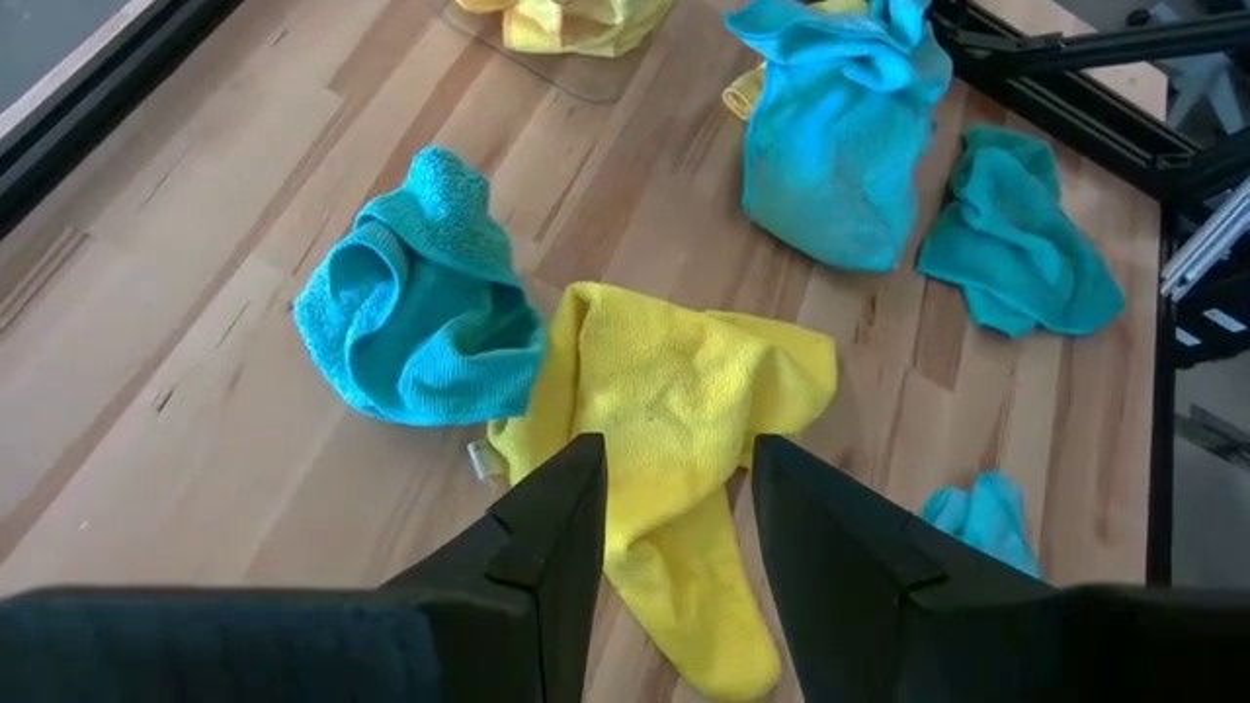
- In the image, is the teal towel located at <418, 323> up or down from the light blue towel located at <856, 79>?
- Down.
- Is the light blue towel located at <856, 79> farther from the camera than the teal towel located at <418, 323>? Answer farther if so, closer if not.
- Farther.
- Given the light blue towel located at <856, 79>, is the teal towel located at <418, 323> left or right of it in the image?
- Left.
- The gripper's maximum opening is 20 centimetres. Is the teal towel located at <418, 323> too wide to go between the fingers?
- No.
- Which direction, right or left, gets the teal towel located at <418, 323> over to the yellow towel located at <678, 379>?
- Right.
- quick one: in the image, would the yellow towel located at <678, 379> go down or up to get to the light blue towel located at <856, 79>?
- Up.
